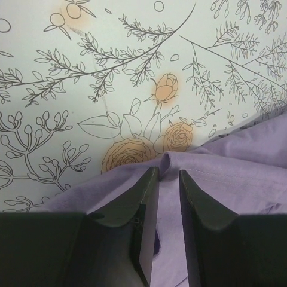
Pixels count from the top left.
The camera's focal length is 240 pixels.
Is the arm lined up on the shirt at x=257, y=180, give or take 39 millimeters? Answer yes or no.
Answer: no
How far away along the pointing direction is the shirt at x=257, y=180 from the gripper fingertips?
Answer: 1.6 centimeters forward.
